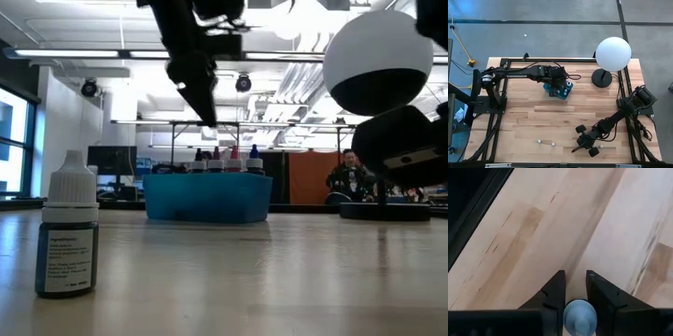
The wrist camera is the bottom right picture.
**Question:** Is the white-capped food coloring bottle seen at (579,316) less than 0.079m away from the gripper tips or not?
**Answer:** Yes

